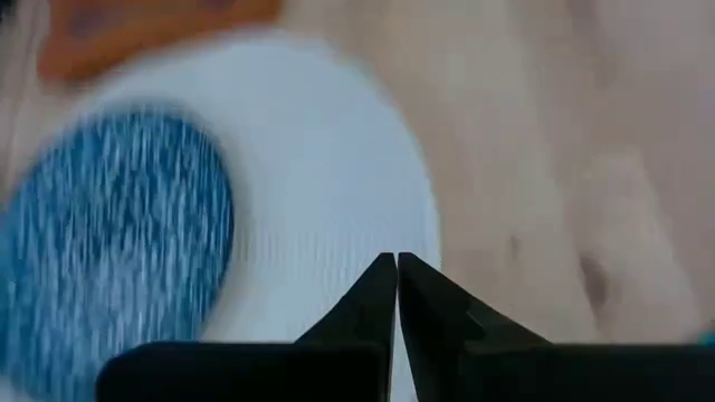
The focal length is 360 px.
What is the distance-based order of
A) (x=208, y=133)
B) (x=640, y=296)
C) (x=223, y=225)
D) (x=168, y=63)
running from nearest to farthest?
(x=640, y=296)
(x=223, y=225)
(x=208, y=133)
(x=168, y=63)

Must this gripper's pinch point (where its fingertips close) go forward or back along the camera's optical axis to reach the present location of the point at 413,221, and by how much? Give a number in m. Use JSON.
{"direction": "forward", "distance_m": 0.109}

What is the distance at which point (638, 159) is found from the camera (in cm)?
19.8

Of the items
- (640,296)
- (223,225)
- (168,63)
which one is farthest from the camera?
(168,63)

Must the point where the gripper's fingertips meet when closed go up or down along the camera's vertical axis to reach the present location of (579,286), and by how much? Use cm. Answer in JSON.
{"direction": "down", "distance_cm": 2.5}

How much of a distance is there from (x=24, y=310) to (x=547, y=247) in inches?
13.95

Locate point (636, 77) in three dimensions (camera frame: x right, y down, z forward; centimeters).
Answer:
(16.2, -7.4, 21.0)

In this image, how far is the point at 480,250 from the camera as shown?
20.5cm

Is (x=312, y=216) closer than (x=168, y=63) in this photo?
Yes

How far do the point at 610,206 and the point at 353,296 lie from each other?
18.4cm

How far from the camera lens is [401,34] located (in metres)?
0.259

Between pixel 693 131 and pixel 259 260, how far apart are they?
26.1 centimetres

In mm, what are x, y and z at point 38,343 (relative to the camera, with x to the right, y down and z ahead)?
(-221, 96, 247)

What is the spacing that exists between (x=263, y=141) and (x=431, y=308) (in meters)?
0.219

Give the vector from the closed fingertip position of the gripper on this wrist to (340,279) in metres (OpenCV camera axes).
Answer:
(-0.022, 0.028, 0.110)

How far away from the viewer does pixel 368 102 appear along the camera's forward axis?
0.819 ft

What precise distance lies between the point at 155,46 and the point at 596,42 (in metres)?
0.339

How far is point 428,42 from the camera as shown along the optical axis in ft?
0.826

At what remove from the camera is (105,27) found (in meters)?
0.327

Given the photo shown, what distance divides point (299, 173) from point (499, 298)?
146mm

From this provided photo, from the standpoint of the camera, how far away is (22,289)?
0.265 meters

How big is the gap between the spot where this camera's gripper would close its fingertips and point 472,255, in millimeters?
111

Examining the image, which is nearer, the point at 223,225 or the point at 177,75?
the point at 223,225

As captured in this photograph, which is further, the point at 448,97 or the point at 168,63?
the point at 168,63

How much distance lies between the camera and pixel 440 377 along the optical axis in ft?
0.219

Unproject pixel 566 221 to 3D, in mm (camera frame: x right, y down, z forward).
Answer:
(114, 10, 198)

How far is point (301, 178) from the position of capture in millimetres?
246
